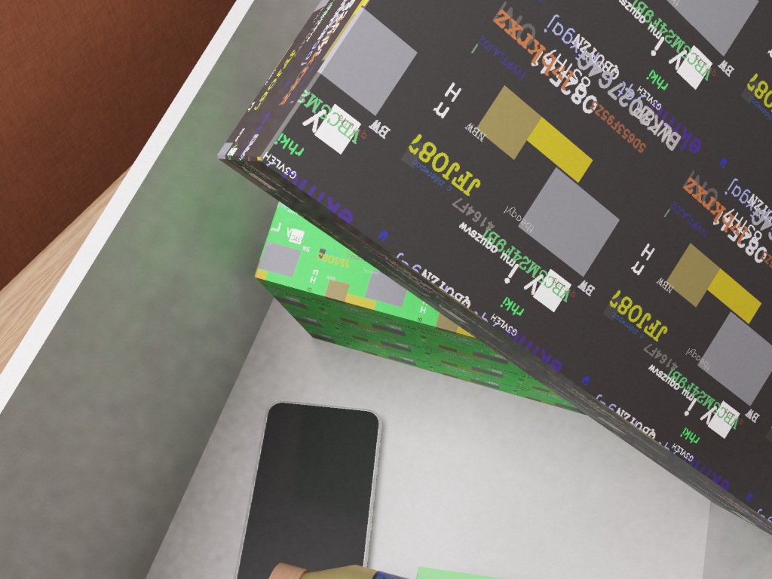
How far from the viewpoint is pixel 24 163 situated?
651 millimetres

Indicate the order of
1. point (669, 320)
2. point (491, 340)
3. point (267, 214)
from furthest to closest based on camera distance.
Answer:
point (267, 214), point (491, 340), point (669, 320)

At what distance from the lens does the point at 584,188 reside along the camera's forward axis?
0.760ft

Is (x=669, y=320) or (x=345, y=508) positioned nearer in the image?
(x=669, y=320)

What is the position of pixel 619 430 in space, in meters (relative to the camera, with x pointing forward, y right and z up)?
(0.298, 0.079, -0.048)

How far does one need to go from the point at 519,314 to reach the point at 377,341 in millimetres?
259

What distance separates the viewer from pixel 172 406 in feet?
1.446

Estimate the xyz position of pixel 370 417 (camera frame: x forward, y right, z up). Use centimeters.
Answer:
(51.8, -0.9, -7.5)

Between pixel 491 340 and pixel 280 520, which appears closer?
pixel 491 340

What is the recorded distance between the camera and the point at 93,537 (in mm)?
388

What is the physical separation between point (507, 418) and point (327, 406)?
0.108 m

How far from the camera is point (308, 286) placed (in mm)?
398

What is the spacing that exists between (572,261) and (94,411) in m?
0.213

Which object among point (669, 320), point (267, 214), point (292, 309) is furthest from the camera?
point (267, 214)

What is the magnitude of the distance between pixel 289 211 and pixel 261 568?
194 millimetres

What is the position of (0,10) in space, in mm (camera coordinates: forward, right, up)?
(568, -248, 179)

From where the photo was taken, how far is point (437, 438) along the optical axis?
1.708 feet

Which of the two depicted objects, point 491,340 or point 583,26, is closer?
point 583,26

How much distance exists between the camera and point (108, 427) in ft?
1.221

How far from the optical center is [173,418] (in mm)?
447

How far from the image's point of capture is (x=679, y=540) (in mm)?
491

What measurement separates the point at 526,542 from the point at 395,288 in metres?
0.183

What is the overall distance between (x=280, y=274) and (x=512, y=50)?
0.204 metres
